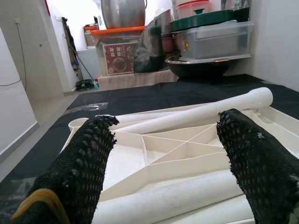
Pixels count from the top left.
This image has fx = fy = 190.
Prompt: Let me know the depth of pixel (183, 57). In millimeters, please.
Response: 1005mm

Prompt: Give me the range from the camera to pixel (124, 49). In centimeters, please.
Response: 117.7cm

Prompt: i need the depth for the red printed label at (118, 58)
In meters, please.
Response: 1.203m

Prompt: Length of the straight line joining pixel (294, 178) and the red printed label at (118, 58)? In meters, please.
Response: 1.224m

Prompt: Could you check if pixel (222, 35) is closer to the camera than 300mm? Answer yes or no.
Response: no

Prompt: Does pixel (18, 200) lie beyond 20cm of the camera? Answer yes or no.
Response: yes

